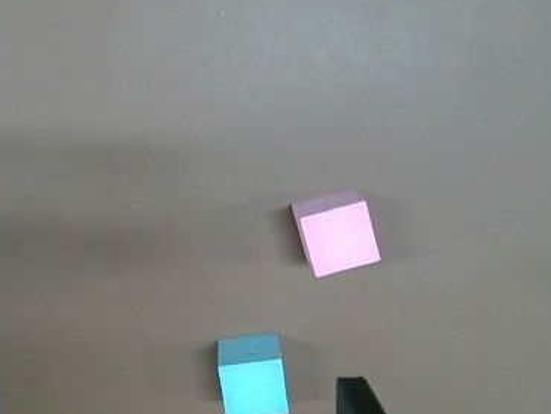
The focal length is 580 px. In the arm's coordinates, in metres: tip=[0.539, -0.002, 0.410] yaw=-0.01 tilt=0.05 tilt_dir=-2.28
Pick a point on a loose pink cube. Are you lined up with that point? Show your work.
Loose pink cube: at (338, 233)
Spot straight below the gripper: (205, 171)
Offset right in the picture: about 0.123 m
Offset up in the picture: about -0.050 m
Picture right, in the arm's axes = (cos(yaw), sin(yaw)) = (cos(-0.01), sin(-0.01)) = (1.000, -0.010)
Picture up, in the arm's axes = (-sin(yaw), cos(yaw)) = (0.010, 1.000)
Move = offset right * picture right + offset up * picture up = 0.123 * (1.000, -0.010) + (-0.050) * (0.010, 1.000) = (0.122, -0.051) m
Goal = tip + move = (0.539, -0.002) + (0.122, -0.051) = (0.661, -0.053) m
Length of the move = sqrt(0.122^2 + (-0.051)^2) = 0.132 m
Lined up (within 0.02 m)? 0.132 >= 0.02, so no
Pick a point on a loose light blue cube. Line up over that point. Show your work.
Loose light blue cube: at (253, 379)
Spot straight below the gripper: (205, 171)
Offset right in the picture: about 0.046 m
Offset up in the picture: about -0.197 m
Picture right, in the arm's axes = (cos(yaw), sin(yaw)) = (cos(-0.01), sin(-0.01)) = (1.000, -0.010)
Picture up, in the arm's axes = (-sin(yaw), cos(yaw)) = (0.010, 1.000)
Move = offset right * picture right + offset up * picture up = 0.046 * (1.000, -0.010) + (-0.197) * (0.010, 1.000) = (0.044, -0.197) m
Goal = tip + move = (0.539, -0.002) + (0.044, -0.197) = (0.583, -0.199) m
Length of the move = sqrt(0.044^2 + (-0.197)^2) = 0.202 m
Lined up before moving (within 0.02 m)? 0.202 >= 0.02, so no
